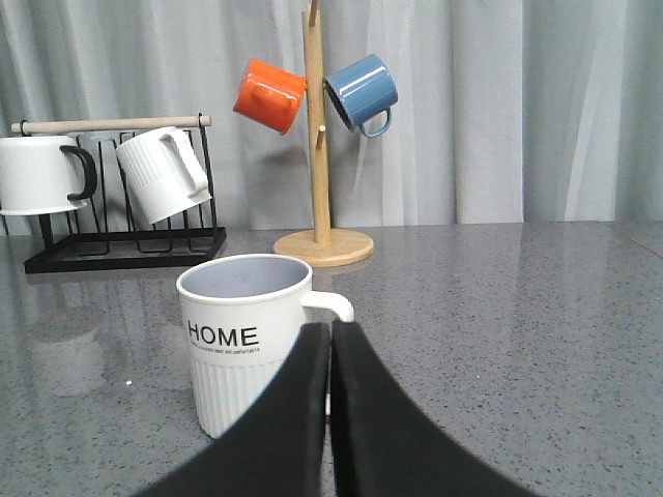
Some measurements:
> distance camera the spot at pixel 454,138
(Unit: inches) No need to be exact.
28 in
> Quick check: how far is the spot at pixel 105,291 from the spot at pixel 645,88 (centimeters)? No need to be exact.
71 cm
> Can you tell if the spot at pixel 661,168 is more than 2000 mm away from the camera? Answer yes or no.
No
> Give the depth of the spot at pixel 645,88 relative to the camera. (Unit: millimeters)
673 mm
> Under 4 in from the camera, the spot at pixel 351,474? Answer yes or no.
Yes
